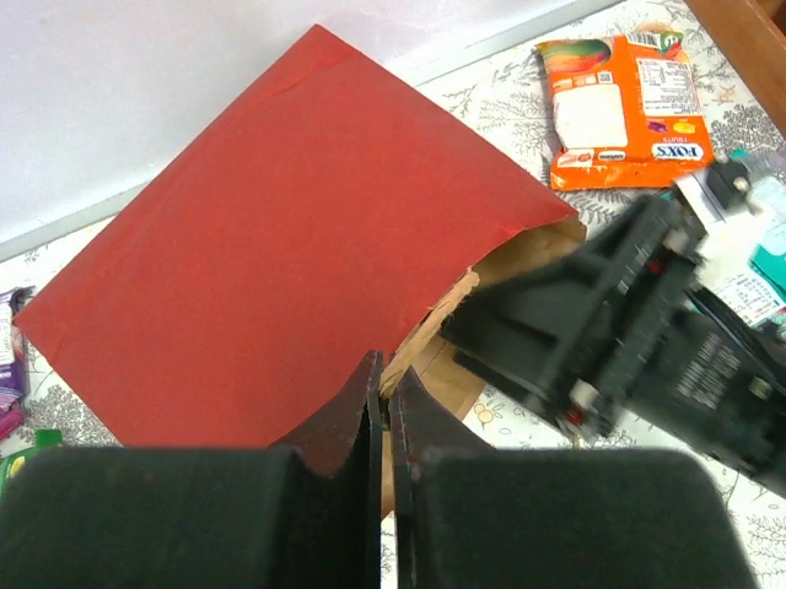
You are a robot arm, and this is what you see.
Q: need width of the orange packet
A: ~129mm
Q: Let me know the depth of the orange packet.
A: ~406mm
